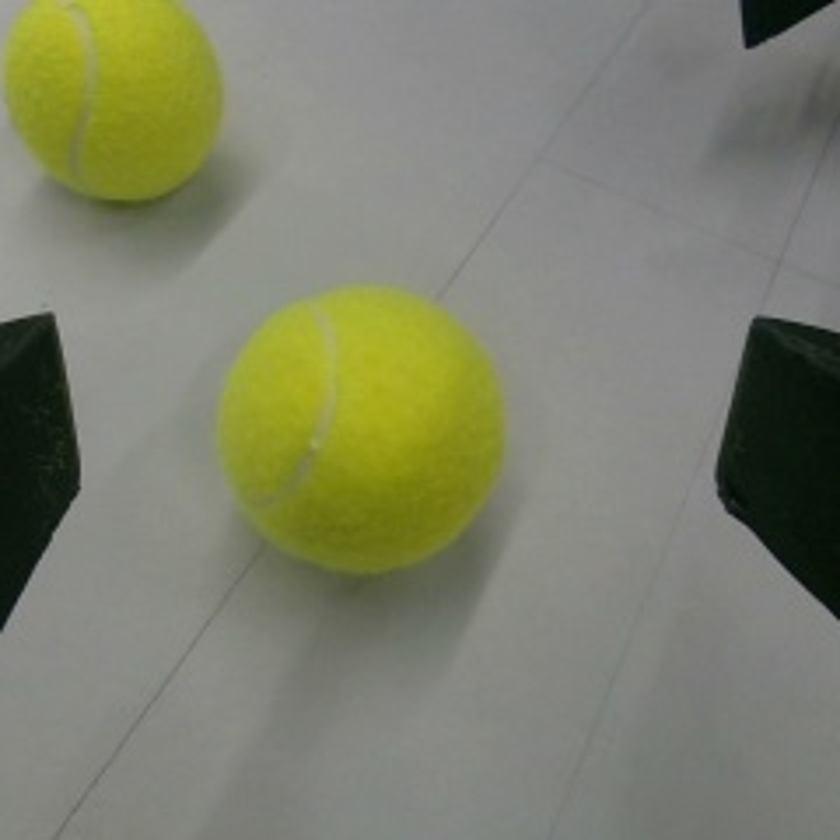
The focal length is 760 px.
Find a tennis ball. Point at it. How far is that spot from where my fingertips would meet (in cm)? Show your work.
Where the fingertips would meet: at (383, 387), depth ~ 10.8 cm
Tennis ball: at (362, 404), depth ~ 15.1 cm
Ahead = object depth - fingertip depth = 15.1 - 10.8 = 4.3 cm
Right of the fingertips ~ -0.2 cm
Down from the fingertips ~ 0.1 cm
Distance = sqrt(ahead**2 + right**2 + down**2) = sqrt(4.3**2 + (-0.2)**2 + 0.1**2) = 4.3 cm
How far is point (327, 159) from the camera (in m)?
0.277
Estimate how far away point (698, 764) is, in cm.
17.7
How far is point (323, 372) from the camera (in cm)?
15.4
